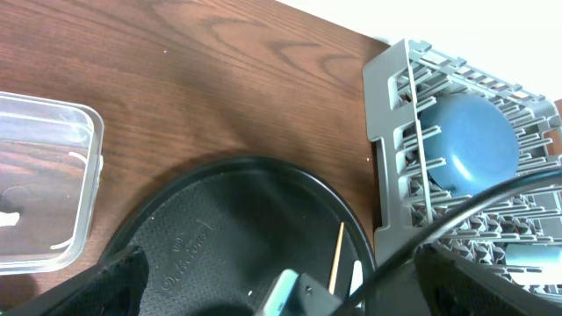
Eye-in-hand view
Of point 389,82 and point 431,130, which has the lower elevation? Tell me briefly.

It's point 389,82.

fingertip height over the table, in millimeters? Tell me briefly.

I'd estimate 271 millimetres.

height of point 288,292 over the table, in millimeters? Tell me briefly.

It's 182 millimetres up.

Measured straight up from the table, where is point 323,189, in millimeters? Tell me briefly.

Its height is 16 millimetres.

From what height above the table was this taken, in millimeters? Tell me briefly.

It's 363 millimetres up.

